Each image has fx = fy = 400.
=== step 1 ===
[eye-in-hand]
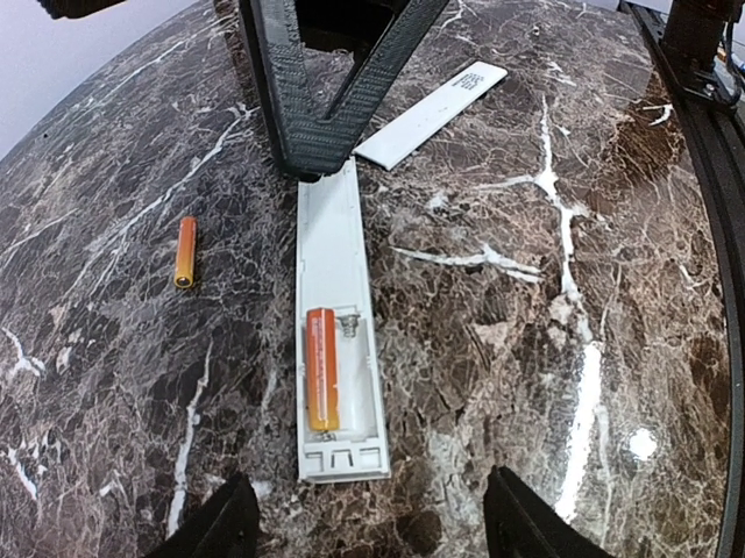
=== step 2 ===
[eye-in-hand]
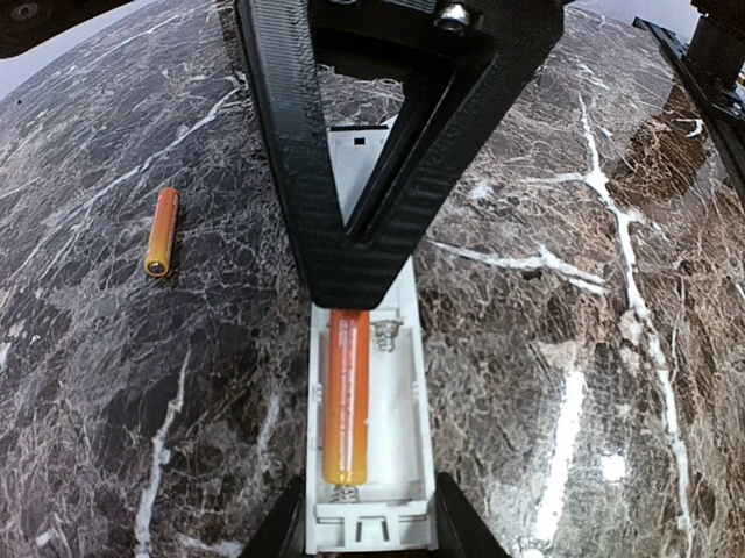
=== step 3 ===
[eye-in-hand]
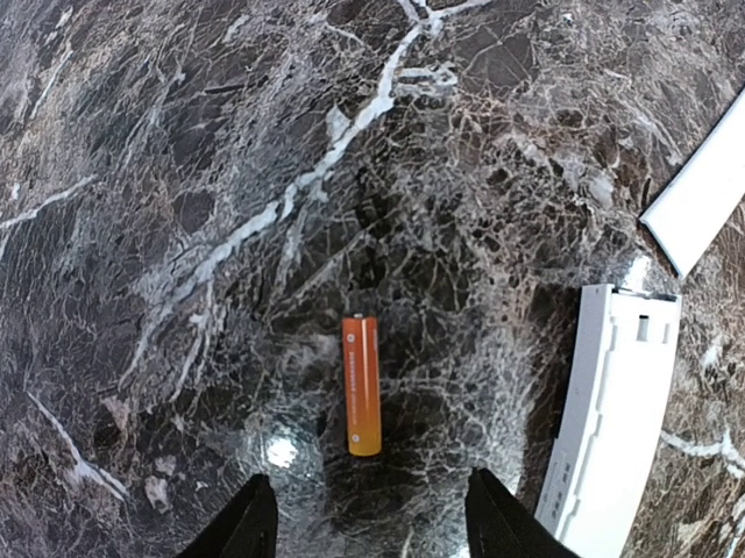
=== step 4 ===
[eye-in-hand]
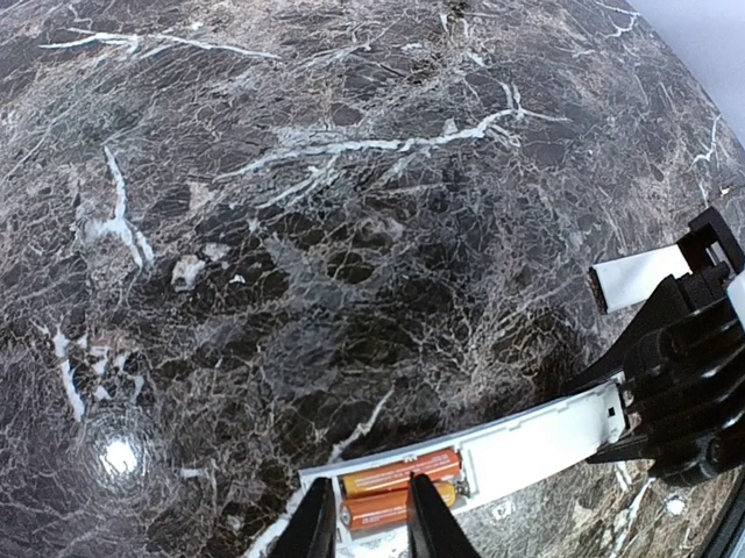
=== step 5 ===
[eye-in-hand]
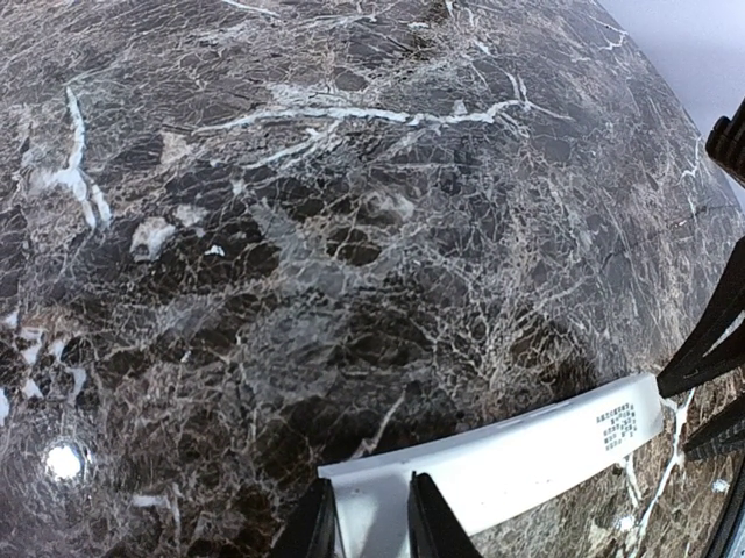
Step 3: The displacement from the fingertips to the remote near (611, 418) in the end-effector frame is 3 inches to the right, 0 inches up and 0 inches forward.
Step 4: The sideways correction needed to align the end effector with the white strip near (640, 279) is 7 inches to the right.
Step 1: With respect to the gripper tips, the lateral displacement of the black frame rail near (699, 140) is 10 inches to the right.
